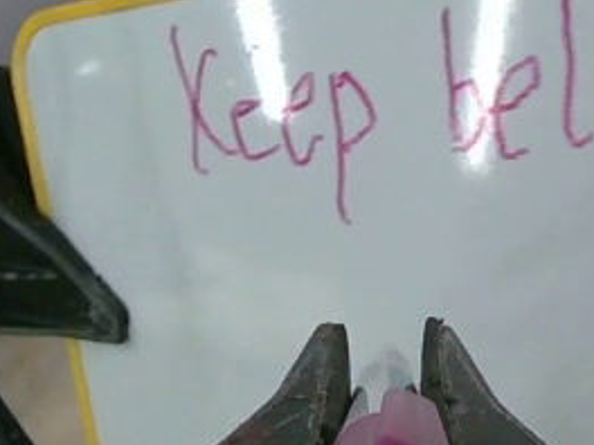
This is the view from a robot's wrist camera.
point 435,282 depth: 0.265 m
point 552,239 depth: 0.239 m
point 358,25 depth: 0.262 m
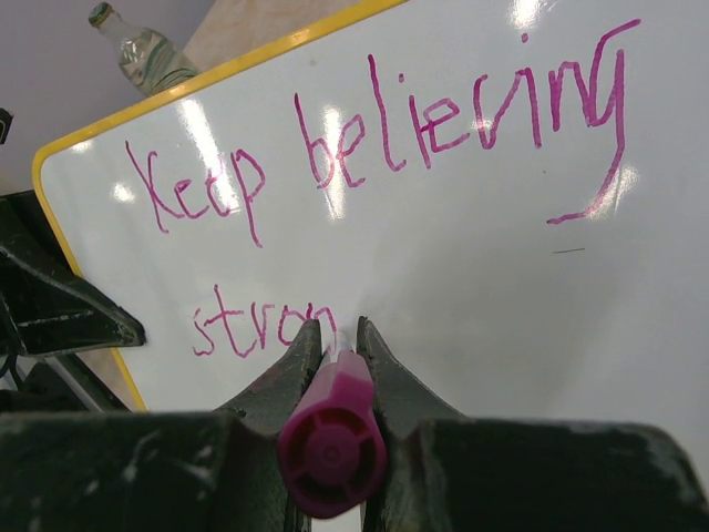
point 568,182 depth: 0.156 m
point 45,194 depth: 0.260 m
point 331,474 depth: 0.068 m
